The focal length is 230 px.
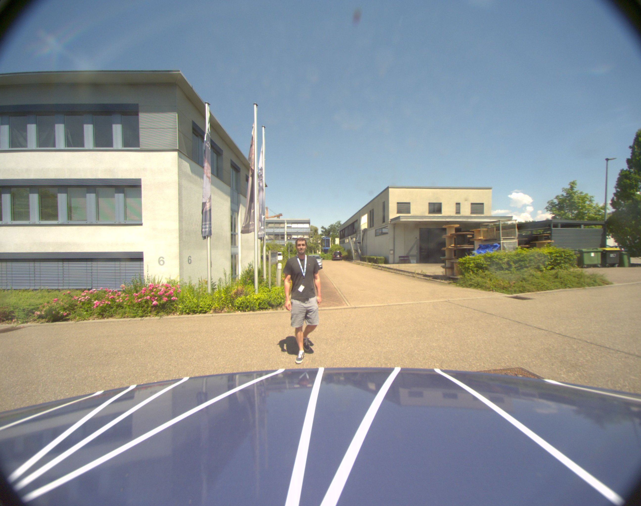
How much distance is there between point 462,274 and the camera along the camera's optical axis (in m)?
9.98

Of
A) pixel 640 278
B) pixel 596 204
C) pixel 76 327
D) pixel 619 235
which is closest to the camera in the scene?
pixel 76 327

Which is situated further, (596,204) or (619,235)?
(596,204)

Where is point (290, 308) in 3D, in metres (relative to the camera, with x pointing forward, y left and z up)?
(3.28, 0.46, -0.77)

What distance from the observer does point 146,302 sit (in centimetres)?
621

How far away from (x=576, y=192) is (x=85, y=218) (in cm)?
3759

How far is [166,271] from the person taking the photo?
32.4 feet

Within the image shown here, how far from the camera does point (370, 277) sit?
14.9 m

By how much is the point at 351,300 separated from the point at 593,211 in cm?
2785

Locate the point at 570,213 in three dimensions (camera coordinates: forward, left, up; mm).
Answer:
(23122, -25508, 4325)

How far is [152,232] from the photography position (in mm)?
9816

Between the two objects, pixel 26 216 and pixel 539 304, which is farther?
pixel 26 216

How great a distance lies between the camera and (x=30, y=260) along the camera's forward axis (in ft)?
32.4

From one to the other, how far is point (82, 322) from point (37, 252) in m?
7.28

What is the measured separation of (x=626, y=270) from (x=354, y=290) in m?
17.7

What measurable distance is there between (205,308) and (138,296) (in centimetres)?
194

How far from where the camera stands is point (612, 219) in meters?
16.0

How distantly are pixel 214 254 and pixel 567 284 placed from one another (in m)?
16.2

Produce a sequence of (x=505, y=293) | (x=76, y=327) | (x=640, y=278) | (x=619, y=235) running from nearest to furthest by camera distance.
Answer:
(x=76, y=327)
(x=505, y=293)
(x=640, y=278)
(x=619, y=235)

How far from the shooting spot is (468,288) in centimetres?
922

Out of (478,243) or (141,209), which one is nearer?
(141,209)

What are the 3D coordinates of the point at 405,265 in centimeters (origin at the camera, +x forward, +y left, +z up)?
(2455, -912, -108)

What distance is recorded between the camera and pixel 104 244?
9.85 meters
